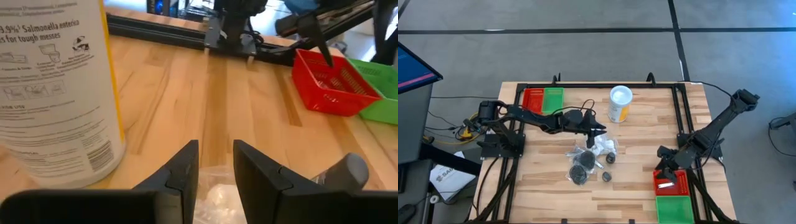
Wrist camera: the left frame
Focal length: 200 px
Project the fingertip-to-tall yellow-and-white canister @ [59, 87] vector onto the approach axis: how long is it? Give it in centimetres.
3.6 cm
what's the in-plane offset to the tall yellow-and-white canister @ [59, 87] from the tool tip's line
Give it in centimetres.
left: 10.5 cm / up: 2.6 cm
